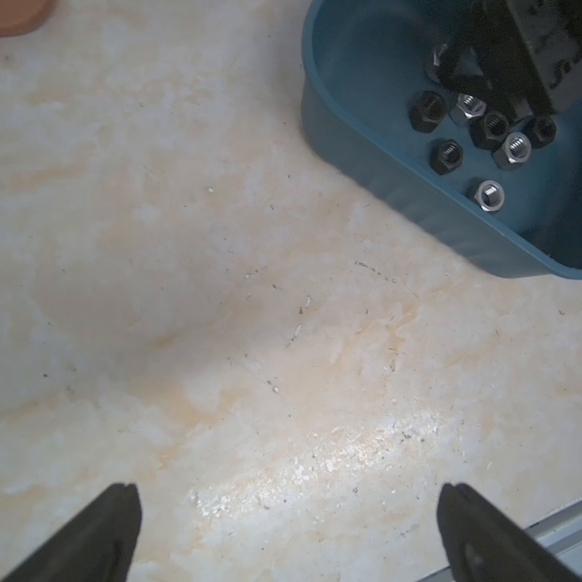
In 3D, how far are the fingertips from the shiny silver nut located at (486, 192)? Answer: 27.0 cm
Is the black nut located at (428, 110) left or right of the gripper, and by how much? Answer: right 11.8 cm
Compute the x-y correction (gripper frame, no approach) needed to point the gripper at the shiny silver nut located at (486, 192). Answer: right 16.5 cm, up 4.8 cm
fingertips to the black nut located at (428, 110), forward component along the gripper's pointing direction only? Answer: 23.5 cm
